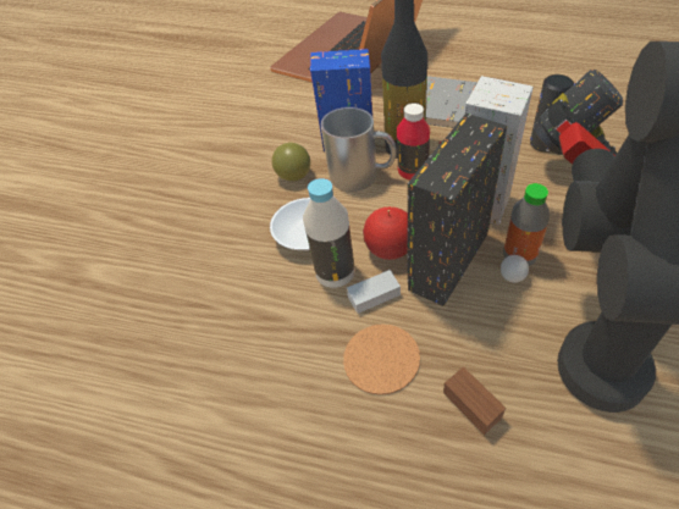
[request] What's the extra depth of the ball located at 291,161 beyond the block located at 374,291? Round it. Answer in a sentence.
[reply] The distance from the camera to the ball located at 291,161 minus the distance to the block located at 374,291 comes out to 0.15 m.
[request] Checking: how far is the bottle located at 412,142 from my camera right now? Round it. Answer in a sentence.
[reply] The range from the camera to the bottle located at 412,142 is 0.79 m.
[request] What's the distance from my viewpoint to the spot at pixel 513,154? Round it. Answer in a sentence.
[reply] The distance from the camera to the spot at pixel 513,154 comes out to 0.66 m.
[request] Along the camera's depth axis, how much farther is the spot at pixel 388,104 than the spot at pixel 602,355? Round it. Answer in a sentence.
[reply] The difference in camera distance, the spot at pixel 388,104 minus the spot at pixel 602,355, is 0.30 m.
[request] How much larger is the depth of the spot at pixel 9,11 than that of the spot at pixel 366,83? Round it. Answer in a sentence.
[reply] In this image, the spot at pixel 9,11 is behind the spot at pixel 366,83 by roughly 0.63 m.
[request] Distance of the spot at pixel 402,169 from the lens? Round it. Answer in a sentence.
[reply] From where the picture was taken, the spot at pixel 402,169 is about 0.85 m away.
